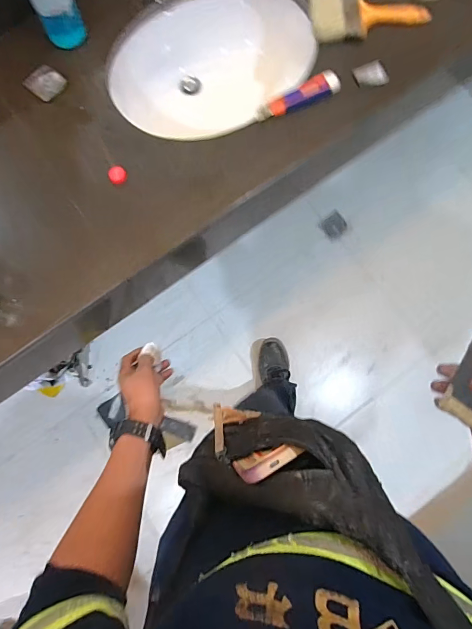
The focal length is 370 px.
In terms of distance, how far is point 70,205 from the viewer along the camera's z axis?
0.66 metres

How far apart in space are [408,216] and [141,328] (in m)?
1.15

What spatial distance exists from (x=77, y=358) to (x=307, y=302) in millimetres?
917

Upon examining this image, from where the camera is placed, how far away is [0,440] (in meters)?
1.35

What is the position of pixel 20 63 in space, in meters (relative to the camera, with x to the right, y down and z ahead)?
(-0.415, -0.484, 0.689)

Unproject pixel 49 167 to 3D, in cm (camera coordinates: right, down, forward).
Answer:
(-34.9, -27.7, 67.6)

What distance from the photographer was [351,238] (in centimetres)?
153.1

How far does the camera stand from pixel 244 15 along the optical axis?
0.80 metres

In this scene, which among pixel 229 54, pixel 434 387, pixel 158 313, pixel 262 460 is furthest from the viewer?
pixel 158 313

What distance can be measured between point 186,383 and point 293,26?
1.13 m

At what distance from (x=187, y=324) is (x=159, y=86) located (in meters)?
0.80

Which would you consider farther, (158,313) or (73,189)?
(158,313)

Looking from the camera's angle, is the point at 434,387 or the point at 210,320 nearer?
the point at 434,387

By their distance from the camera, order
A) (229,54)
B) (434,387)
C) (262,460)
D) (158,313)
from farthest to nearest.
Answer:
1. (158,313)
2. (229,54)
3. (434,387)
4. (262,460)

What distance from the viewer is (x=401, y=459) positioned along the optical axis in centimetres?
140.8

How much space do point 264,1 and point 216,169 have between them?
0.42 meters

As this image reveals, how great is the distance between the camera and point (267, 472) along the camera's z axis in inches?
13.43

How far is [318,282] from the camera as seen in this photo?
58.19 inches

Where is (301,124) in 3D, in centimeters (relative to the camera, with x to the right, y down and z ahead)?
(13.1, -38.1, 74.2)

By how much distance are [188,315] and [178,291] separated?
0.10 meters

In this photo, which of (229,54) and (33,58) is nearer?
(33,58)

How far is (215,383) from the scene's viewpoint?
145.0cm

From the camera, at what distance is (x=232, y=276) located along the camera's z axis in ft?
4.76
